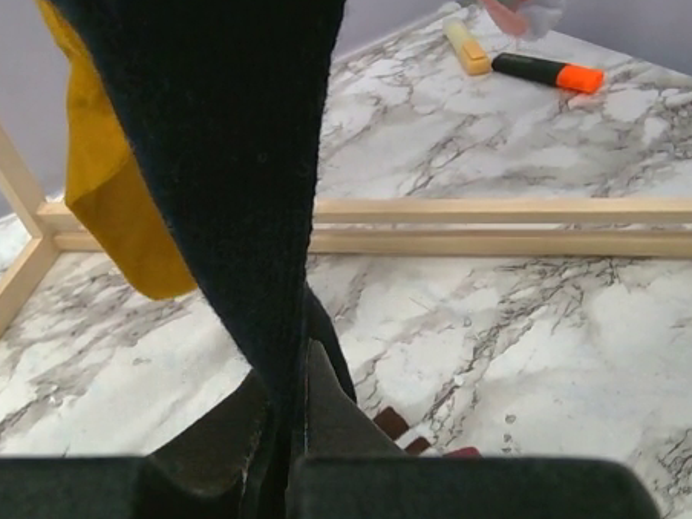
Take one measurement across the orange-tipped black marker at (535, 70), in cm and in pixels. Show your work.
Physical size ≈ 10.9 cm
Edges: (491, 62), (603, 83)
Size in the image = √((603 − 491)² + (83 − 62)²) = 114 px
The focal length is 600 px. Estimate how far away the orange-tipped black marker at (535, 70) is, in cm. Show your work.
Distance from the camera = focal length × physical size / size in the image = 600 × 10.9 / 114 = 57.4 cm
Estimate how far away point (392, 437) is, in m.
0.324
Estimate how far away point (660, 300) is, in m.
0.368
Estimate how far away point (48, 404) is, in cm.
39.1
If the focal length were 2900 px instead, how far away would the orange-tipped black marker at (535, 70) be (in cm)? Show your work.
Distance from the camera = focal length × physical size / size in the image = 2900 × 10.9 / 114 = 277.3 cm
